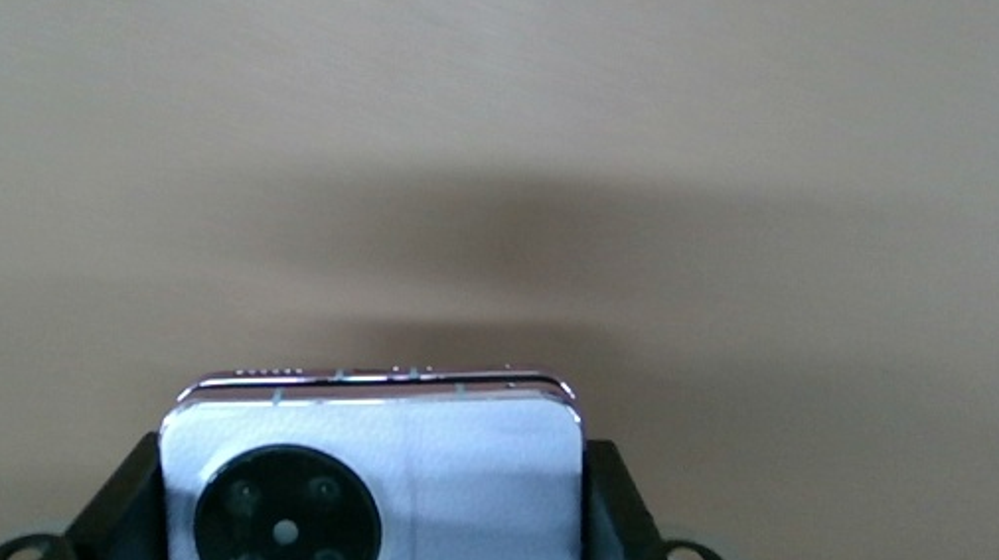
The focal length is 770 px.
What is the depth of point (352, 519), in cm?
13.4
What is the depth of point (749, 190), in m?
0.224
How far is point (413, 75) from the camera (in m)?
0.228
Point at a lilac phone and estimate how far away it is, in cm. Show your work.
Pixel: (376, 509)
Opposite edges: (166, 502), (581, 502)
Apparent size = 581 − 166 = 415 px
True size ≈ 7.4 cm
Depth = focal length × true size ÷ apparent size = 770 × 7.4 ÷ 415 = 13.7 cm
